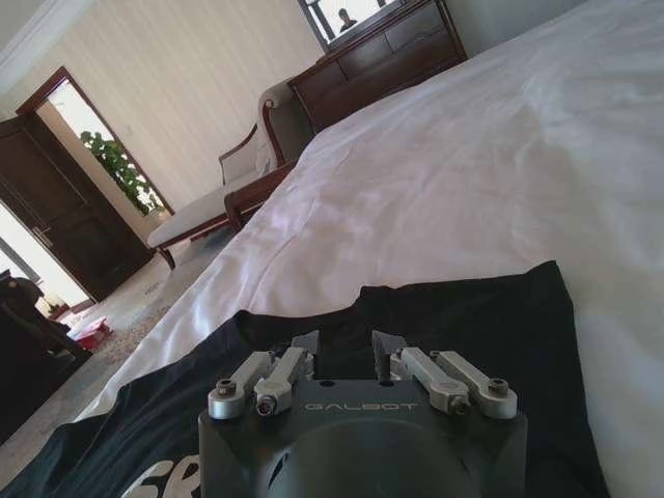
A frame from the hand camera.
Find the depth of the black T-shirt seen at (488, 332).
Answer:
Approximately 28.2 centimeters.
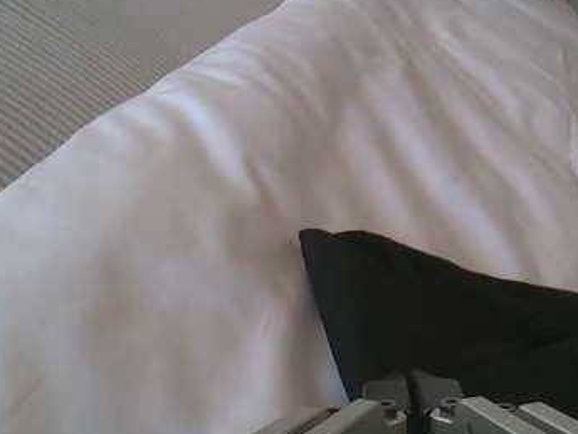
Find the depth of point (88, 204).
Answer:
Approximately 27.2 centimeters.
